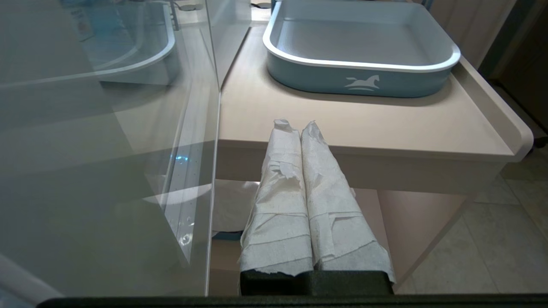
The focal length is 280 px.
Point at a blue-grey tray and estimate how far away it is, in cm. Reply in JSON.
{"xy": [359, 42], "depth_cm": 62.8}
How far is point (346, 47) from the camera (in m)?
0.615
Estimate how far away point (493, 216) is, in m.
1.336
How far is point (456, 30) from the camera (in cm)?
94.0
